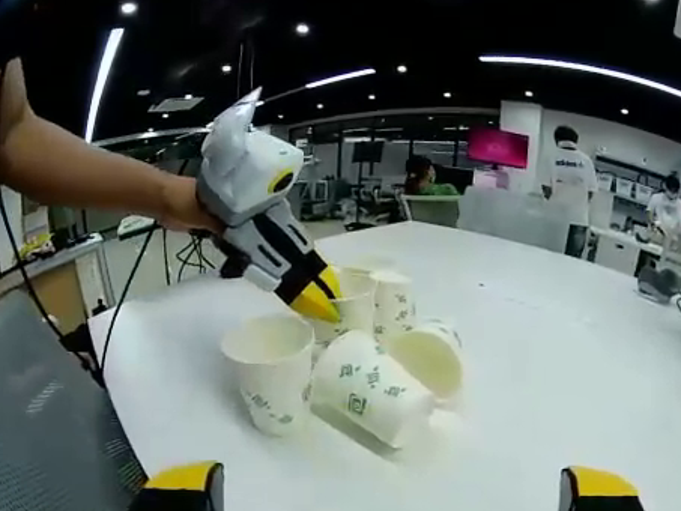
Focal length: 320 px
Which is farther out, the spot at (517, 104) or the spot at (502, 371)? The spot at (517, 104)
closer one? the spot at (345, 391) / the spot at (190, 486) The spot at (190, 486)
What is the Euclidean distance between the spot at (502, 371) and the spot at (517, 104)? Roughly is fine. 5.50 m
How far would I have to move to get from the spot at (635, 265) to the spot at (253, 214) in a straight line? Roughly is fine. 2.91 m
